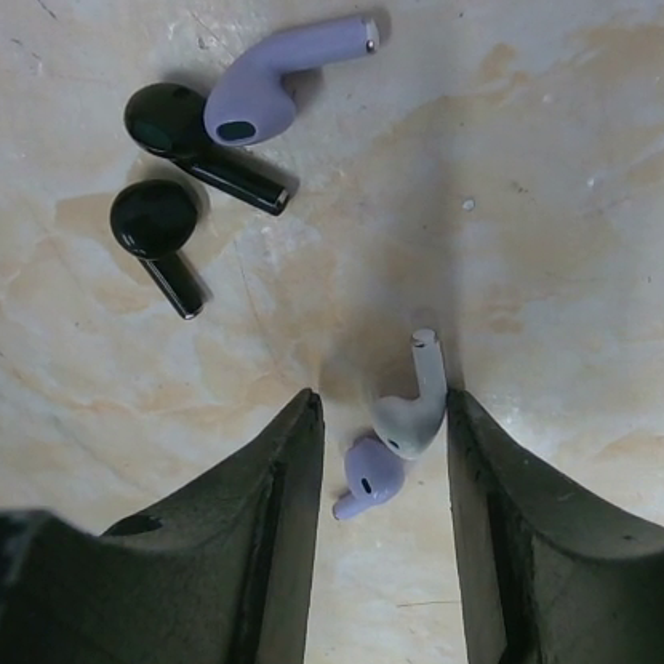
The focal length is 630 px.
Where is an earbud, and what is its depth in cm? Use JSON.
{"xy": [252, 109], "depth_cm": 10.2}
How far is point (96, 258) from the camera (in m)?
0.14
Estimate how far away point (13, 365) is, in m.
0.17
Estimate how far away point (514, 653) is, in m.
0.07
